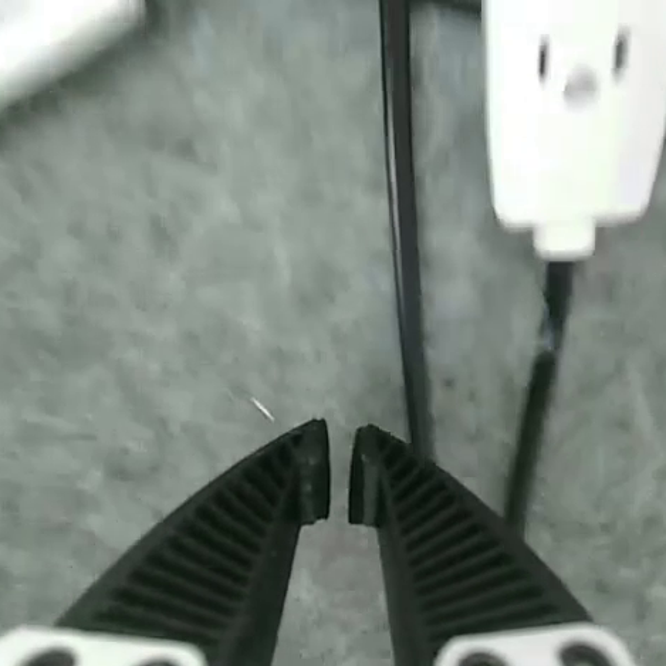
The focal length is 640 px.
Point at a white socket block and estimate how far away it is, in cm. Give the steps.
Location: (582, 114)
Endpoints: (487, 130), (665, 130)
Size in the image = 665 - 487 = 178 px
Actual size ≈ 3.2 cm
Distance from the camera = focal length × actual size / size in the image = 640 × 3.2 / 178 = 11.5 cm
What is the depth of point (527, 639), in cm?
7.7
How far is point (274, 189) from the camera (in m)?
0.13
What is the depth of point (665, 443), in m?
0.16
